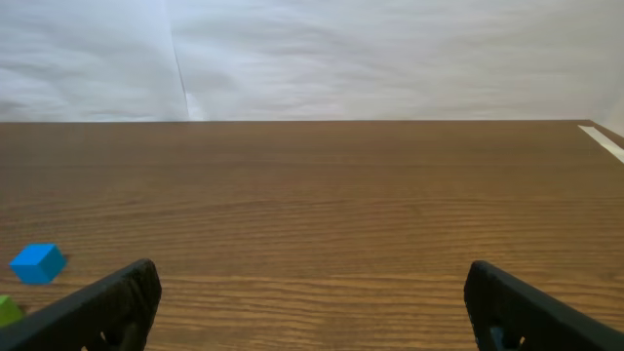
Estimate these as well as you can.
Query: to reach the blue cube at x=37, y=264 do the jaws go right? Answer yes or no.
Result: no
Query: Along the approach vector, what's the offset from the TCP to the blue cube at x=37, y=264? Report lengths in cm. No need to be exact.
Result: 14 cm
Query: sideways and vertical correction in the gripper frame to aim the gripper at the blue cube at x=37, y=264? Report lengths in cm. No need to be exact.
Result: left 26 cm, then down 14 cm
